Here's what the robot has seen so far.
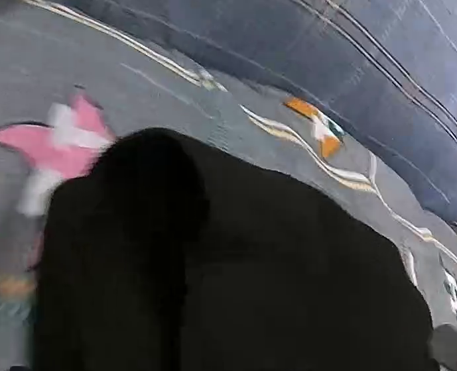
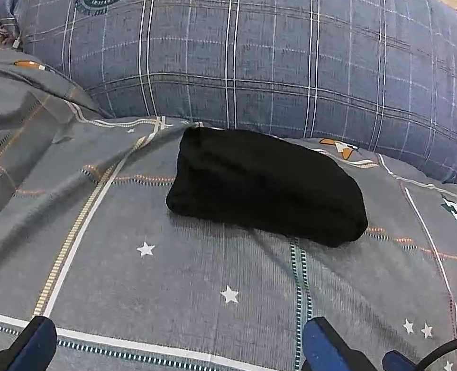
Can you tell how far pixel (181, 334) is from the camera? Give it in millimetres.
214 millimeters

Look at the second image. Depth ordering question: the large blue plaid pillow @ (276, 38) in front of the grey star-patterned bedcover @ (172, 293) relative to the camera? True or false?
false

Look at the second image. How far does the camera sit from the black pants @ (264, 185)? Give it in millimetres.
298 millimeters

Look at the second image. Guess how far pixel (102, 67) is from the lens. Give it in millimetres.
498 millimeters

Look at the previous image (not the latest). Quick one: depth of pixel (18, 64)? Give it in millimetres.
175 millimeters

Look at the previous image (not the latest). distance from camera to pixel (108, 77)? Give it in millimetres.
217 millimeters

